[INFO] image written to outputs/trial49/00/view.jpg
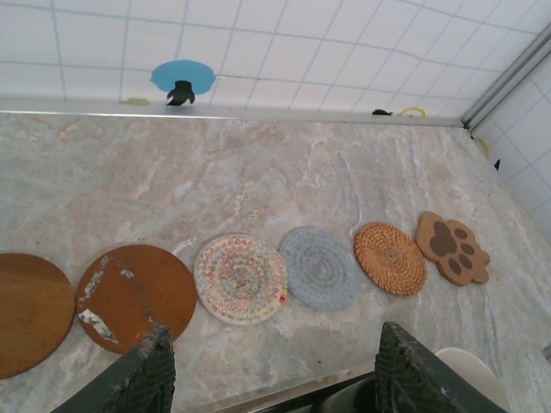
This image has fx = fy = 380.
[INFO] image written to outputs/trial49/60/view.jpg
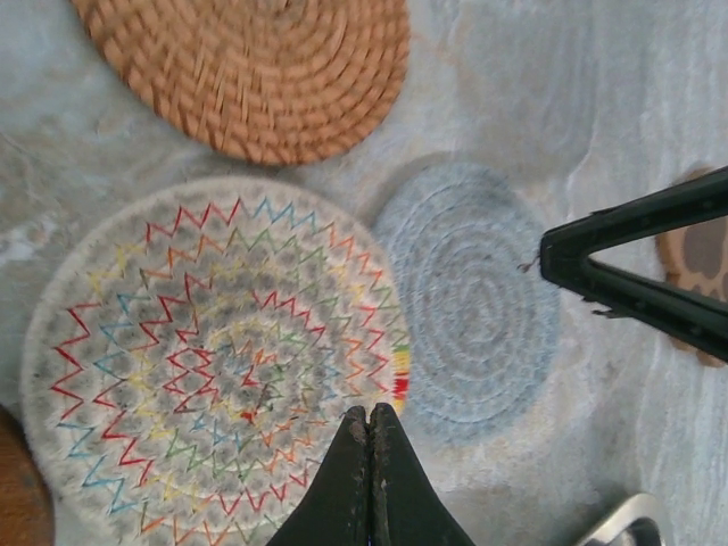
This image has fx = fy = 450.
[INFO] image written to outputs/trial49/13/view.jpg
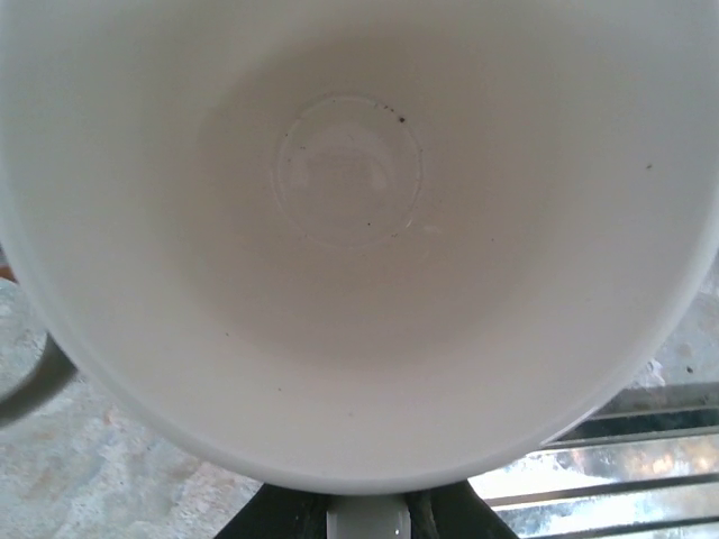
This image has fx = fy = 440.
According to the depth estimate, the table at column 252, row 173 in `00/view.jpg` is 0.52 m from the camera.
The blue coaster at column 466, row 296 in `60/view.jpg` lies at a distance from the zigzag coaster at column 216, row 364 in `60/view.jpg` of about 0.10 m.
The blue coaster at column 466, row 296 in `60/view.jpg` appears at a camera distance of 0.17 m.
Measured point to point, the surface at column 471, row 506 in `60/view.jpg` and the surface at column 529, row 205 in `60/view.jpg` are 0.13 m apart.
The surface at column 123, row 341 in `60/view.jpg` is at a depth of 0.11 m.
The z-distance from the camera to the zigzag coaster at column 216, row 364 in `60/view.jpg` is 0.12 m.
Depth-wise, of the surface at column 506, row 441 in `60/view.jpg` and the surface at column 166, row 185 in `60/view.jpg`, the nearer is the surface at column 166, row 185 in `60/view.jpg`.
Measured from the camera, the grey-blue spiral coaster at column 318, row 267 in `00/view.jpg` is 0.46 m away.
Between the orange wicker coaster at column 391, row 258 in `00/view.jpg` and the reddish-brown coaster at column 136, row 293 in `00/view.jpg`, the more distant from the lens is the orange wicker coaster.
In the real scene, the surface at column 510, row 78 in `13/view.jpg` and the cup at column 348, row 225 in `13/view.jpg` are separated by 0.07 m, point to point.
